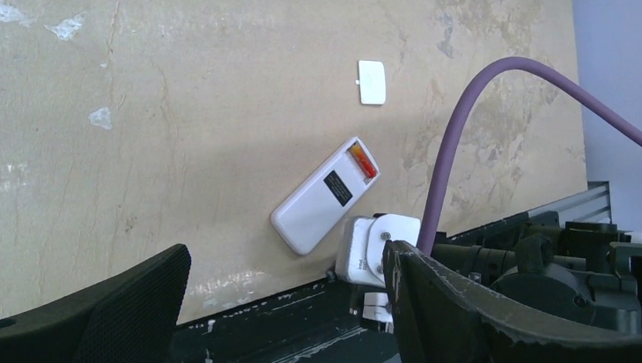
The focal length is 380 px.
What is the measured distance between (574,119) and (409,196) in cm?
42.6

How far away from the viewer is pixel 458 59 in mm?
514

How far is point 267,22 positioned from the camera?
36.6 cm

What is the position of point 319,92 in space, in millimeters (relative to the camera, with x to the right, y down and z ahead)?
(-2, -93, 396)

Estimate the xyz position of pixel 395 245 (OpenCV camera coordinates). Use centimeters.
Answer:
(2.7, 2.3, 13.8)

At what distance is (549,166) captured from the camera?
634 millimetres

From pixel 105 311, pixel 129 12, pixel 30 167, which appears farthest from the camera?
pixel 129 12

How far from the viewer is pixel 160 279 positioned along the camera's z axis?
4.42 inches

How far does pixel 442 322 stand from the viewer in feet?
0.292

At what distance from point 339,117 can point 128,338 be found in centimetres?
34.3

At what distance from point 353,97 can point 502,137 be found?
0.276 meters

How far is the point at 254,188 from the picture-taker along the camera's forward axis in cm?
35.7

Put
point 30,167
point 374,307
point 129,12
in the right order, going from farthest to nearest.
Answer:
point 129,12
point 30,167
point 374,307

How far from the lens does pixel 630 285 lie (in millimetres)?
208

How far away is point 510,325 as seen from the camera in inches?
2.69

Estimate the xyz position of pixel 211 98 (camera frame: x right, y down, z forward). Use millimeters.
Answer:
(-98, -74, 336)

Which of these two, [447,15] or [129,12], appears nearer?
[129,12]

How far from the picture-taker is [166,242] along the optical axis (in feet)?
1.032

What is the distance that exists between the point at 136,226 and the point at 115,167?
1.97 inches

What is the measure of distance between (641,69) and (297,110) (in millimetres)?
644

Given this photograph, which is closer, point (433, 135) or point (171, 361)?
point (171, 361)

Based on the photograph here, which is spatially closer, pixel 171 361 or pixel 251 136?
pixel 171 361

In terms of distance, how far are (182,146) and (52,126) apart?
0.095m
